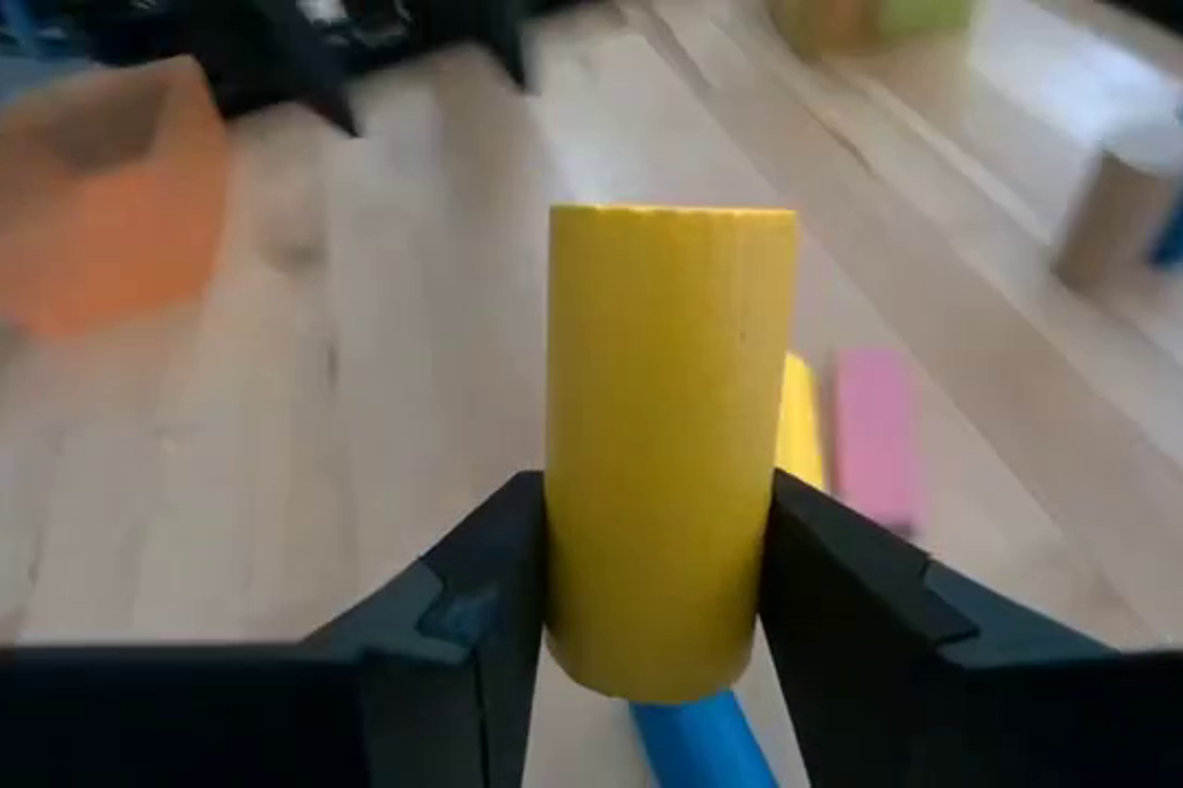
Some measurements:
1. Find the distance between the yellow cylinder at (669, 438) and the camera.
approximately 8.3 centimetres
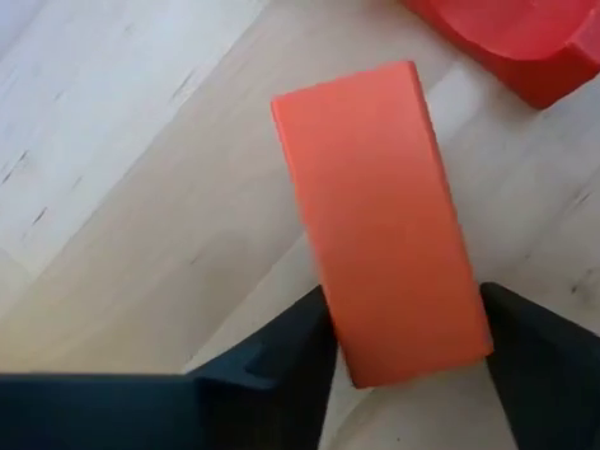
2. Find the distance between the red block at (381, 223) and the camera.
approximately 7.7 centimetres
